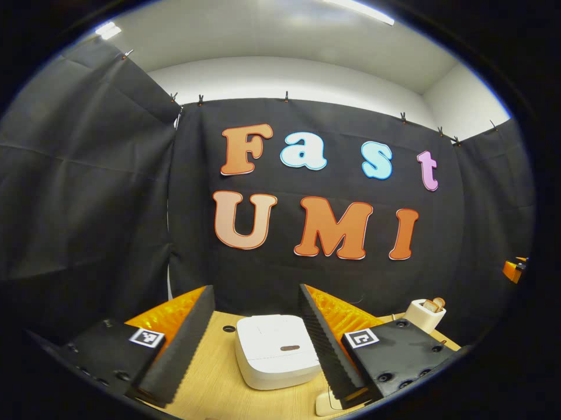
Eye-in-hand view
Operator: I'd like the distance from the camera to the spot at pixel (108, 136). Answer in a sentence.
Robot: Its depth is about 423mm.
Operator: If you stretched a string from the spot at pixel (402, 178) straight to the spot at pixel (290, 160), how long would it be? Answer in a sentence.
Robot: My estimate is 620mm.
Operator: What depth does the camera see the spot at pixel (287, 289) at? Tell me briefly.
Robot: 837mm or so.
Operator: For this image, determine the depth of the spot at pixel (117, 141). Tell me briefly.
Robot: Looks like 479mm.
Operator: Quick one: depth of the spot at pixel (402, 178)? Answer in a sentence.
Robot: Its depth is about 845mm.
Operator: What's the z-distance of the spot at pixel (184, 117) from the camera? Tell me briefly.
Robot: 940mm from the camera.
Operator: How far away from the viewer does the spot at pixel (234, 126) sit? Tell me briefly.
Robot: About 924mm from the camera.
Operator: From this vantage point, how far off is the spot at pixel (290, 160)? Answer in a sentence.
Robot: I'd estimate 888mm.
